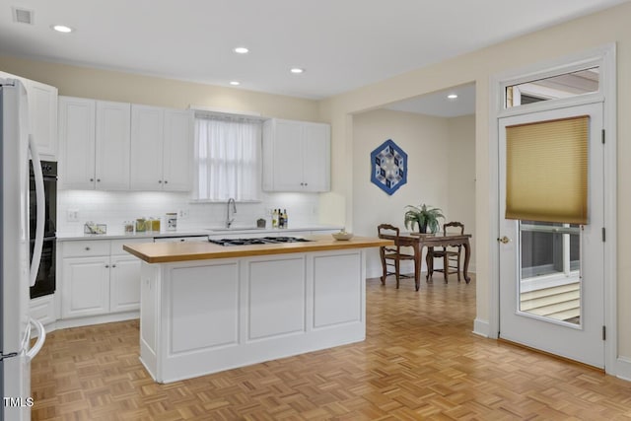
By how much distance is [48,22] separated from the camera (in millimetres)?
3854

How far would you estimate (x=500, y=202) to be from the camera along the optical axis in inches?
165

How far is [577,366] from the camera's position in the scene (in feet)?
11.5

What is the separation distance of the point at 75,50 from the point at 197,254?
9.66ft

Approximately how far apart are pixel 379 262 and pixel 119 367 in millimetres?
4858

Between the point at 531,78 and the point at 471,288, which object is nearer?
the point at 531,78

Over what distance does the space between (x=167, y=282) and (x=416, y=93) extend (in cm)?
353

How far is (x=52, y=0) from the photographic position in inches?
135

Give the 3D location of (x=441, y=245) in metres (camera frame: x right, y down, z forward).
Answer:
(1.90, 0.52, 6.78)

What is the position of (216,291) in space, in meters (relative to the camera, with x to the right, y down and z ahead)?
(-0.74, 0.60, 3.36)

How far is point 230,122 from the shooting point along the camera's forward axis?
6.07 meters

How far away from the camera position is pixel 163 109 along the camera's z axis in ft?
17.4

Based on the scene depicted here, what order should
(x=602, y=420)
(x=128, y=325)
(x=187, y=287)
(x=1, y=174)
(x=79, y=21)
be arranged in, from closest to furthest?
1. (x=1, y=174)
2. (x=602, y=420)
3. (x=187, y=287)
4. (x=79, y=21)
5. (x=128, y=325)

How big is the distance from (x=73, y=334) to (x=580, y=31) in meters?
5.24

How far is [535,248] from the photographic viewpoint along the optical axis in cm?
396

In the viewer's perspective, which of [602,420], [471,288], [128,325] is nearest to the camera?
[602,420]

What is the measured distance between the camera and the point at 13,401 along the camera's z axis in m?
1.72

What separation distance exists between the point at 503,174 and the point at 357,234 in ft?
11.2

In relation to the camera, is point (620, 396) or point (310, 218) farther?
point (310, 218)

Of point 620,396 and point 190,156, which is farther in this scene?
point 190,156

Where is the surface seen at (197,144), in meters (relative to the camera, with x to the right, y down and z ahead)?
(-1.52, -0.85, 5.80)

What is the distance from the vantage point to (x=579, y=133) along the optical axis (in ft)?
11.6

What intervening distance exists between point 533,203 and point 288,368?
2.49 m
